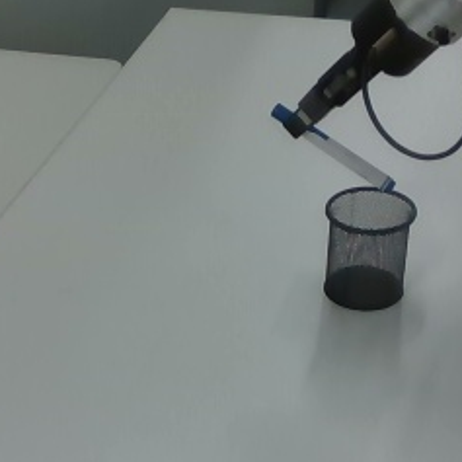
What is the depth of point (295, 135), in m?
1.181
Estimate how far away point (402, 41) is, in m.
1.048
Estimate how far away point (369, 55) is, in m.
1.071
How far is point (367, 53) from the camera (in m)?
1.071
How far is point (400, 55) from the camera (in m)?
1.059
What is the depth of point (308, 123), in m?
1.171
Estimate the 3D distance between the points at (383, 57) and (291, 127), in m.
0.136
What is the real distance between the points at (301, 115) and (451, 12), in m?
0.196
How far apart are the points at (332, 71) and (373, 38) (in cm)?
6.6
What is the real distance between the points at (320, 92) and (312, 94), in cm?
1.3
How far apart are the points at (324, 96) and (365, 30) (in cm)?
6.8
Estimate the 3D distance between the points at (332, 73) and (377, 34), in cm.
7.2
